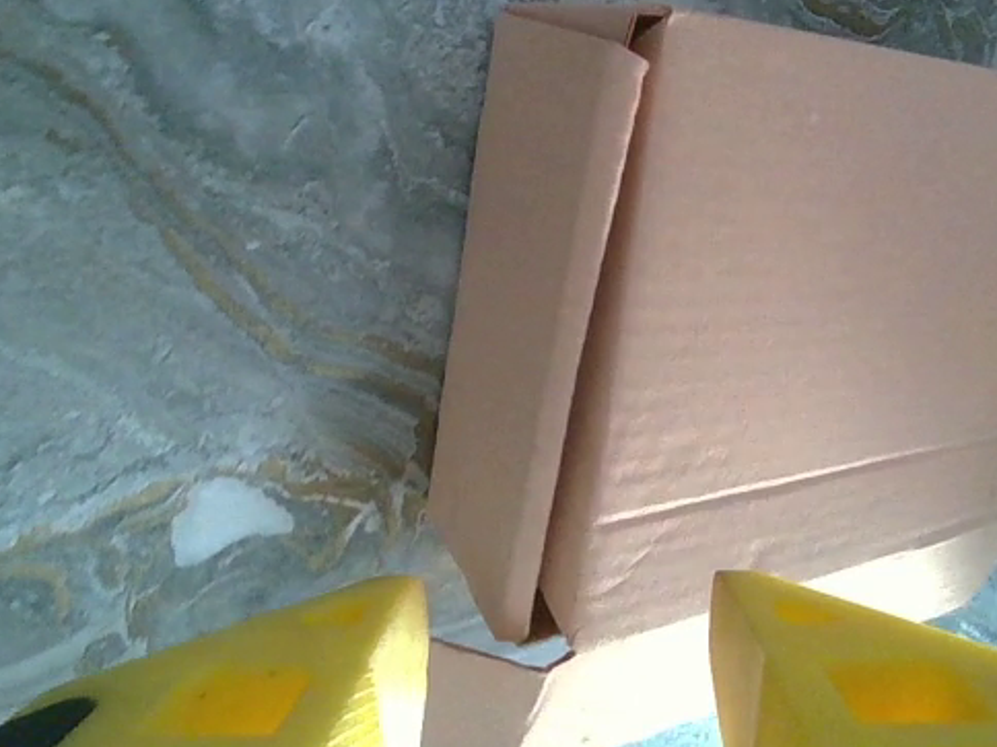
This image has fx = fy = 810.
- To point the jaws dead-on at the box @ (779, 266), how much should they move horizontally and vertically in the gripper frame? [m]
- 0.035 m to the right and 0.022 m up, then it's aligned.
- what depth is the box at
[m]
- 0.132 m from the camera.
